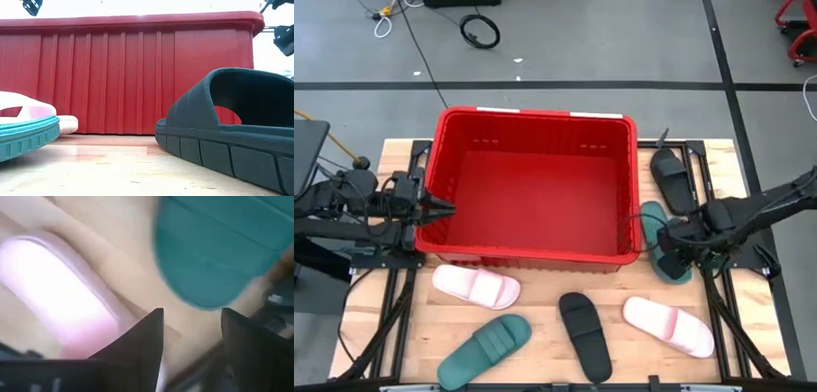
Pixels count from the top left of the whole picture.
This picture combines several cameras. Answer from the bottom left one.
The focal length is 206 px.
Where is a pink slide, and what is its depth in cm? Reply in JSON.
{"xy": [58, 297], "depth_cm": 19.7}
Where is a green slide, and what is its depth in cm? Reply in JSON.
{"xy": [241, 240], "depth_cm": 16.5}
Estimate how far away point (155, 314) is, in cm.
9.4
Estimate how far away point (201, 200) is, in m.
0.158
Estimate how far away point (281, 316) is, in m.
0.189
